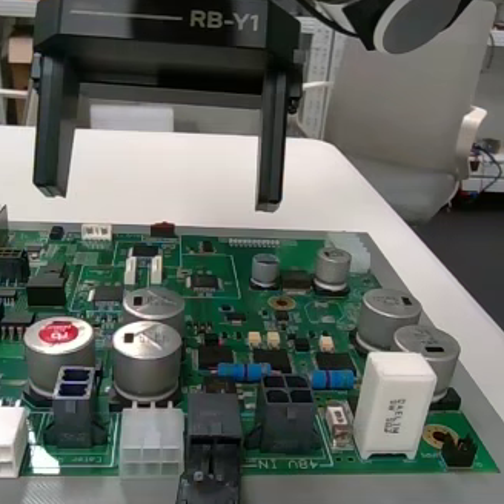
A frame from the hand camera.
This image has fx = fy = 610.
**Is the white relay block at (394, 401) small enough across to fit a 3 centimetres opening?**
Yes

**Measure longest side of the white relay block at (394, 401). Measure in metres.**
~0.025 metres

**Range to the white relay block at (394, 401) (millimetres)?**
~138 millimetres

